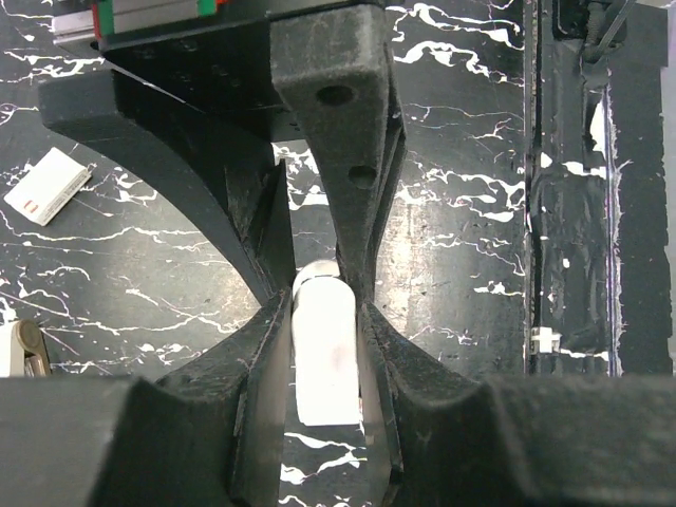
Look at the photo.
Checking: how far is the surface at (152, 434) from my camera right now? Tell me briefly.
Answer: Somewhere near 0.04 meters.
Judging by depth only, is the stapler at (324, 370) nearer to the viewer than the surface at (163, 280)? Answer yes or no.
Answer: yes
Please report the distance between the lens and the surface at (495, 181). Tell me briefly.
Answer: About 0.37 meters from the camera.
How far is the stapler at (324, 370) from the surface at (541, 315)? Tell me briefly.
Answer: Estimated: 0.28 meters.
